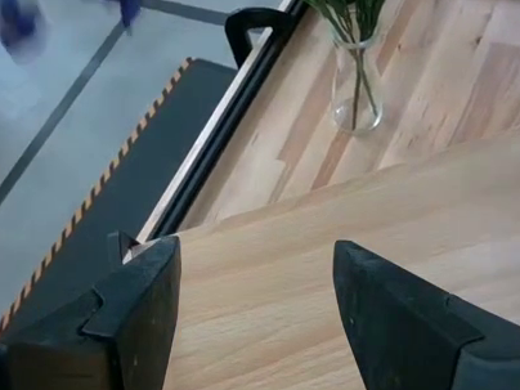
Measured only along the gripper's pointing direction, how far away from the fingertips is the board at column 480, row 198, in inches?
6.9 inches
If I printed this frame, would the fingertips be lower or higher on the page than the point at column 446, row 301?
higher
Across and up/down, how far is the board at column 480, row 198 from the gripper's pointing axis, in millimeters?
170 millimeters to the right; 51 millimeters down
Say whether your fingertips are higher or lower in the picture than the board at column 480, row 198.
lower
